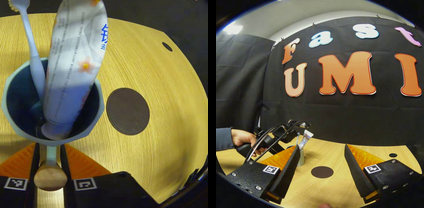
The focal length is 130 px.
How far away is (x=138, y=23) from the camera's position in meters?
0.484

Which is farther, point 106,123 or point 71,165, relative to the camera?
point 106,123

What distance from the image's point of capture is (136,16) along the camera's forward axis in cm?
43.4

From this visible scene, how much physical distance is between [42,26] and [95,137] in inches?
13.11

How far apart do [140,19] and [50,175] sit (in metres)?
0.658

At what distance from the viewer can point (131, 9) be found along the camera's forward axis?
1.284 feet

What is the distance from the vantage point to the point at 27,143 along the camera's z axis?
151 mm

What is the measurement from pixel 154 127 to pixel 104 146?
117mm

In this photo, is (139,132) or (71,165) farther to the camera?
(139,132)

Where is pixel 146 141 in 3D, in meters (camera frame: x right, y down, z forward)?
(0.087, 0.078, 0.227)

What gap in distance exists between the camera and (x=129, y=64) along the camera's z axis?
0.298 metres

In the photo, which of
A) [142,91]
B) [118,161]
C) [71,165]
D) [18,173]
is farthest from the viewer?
[142,91]

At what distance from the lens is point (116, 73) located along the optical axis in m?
0.268

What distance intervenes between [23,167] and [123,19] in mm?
603

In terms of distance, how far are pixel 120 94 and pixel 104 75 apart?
2.06 inches

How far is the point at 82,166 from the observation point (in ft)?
0.327

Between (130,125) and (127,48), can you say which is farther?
(127,48)

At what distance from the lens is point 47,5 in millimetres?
274

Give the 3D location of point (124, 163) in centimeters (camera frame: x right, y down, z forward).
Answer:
(4.6, 11.2, 19.7)

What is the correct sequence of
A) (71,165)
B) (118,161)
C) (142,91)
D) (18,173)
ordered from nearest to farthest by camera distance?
(18,173), (71,165), (118,161), (142,91)

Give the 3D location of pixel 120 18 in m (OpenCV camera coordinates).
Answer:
(0.113, -0.384, 0.427)

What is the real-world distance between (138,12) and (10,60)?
0.547 m

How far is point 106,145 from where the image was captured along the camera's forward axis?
7.80 inches
